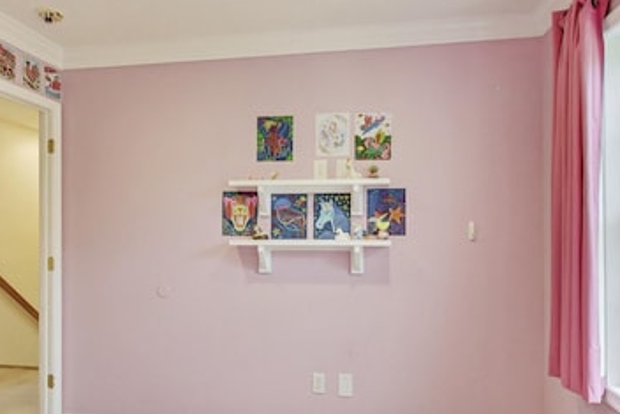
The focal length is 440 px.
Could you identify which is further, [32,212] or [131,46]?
[32,212]

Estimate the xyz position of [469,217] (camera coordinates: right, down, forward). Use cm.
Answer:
(89, 7, 253)

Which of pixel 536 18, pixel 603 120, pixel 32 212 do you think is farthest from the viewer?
pixel 32 212

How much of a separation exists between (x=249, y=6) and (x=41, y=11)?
1107 mm

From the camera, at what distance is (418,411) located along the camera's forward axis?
8.27 feet

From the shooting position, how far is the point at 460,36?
256cm

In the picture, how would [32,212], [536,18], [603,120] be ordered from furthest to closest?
[32,212] > [536,18] > [603,120]

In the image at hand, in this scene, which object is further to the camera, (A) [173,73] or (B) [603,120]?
(A) [173,73]

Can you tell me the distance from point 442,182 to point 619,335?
1094 millimetres

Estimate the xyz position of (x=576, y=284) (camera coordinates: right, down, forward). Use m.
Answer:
(1.11, 0.33, 1.90)

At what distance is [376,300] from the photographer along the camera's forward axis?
8.46ft

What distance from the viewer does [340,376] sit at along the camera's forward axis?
258 centimetres

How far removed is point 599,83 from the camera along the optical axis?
186cm

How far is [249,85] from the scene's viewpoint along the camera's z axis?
2.72 metres

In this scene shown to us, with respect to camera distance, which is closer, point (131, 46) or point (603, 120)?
point (603, 120)

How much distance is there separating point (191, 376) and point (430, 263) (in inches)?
63.7

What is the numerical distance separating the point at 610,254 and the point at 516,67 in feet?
3.76

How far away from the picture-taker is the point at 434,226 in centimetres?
255

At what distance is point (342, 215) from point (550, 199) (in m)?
1.08

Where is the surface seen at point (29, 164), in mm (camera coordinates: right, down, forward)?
(-2834, -412, 4336)

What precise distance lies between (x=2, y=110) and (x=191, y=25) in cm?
253

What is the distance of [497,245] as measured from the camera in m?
2.51

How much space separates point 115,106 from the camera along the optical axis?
2.83 meters
